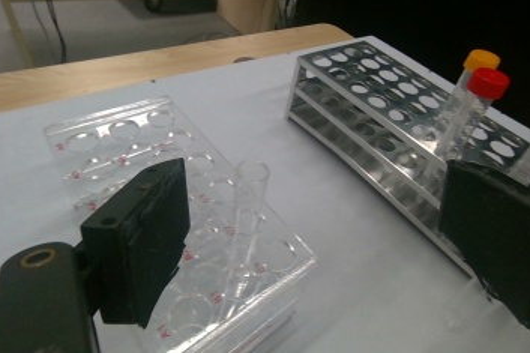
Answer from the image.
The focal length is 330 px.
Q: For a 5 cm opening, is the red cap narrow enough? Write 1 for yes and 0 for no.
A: 1
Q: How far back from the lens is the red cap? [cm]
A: 20
